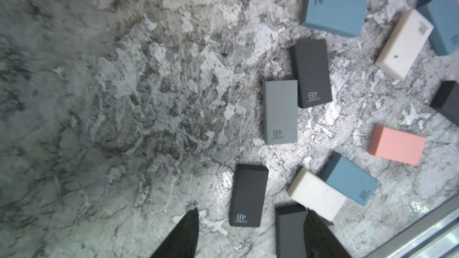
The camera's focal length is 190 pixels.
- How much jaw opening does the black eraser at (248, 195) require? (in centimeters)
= 2.5
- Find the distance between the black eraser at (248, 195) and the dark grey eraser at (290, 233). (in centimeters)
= 6.3
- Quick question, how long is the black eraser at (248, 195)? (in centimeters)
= 4.6
